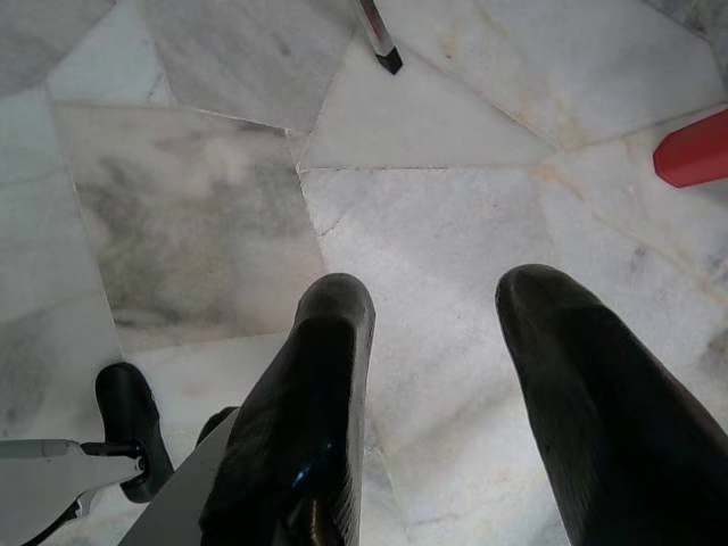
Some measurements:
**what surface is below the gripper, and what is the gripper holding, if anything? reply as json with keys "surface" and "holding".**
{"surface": "marble floor", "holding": null}

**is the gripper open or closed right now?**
the gripper is open.

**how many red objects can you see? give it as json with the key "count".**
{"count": 1}

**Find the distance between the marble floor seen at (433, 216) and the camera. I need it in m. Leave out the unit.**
0.661

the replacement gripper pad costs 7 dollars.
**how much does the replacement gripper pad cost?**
it costs 7 dollars.

